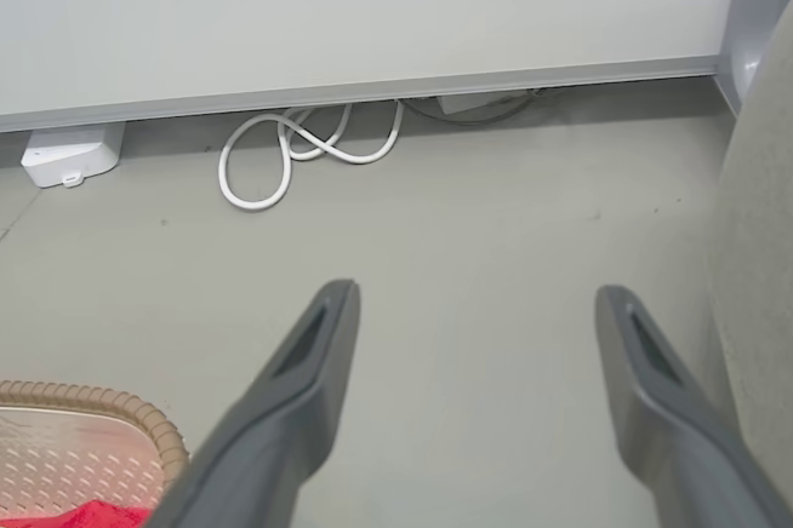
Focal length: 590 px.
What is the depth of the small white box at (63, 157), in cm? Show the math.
Actual size ≈ 10.1 cm
Edges: (21, 161), (118, 153)
Apparent size = √((118 - 21)² + (161 - 153)²) = 97 px
Distance = focal length × actual size / apparent size = 590 × 10.1 / 97 = 61.4 cm
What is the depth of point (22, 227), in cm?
60.5
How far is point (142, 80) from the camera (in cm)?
57.1
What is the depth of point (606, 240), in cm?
51.3
